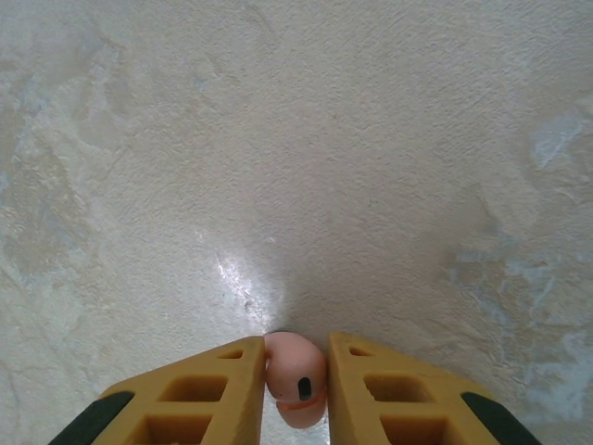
From end to end, how long is the tiny salmon-pink plastic earbud, in mm? Digits only.
23
How much jaw opening does the tiny salmon-pink plastic earbud require, in mm? Digits only.
14
Along the viewing direction, how far away is the tiny salmon-pink plastic earbud, in mm? Digits only.
84
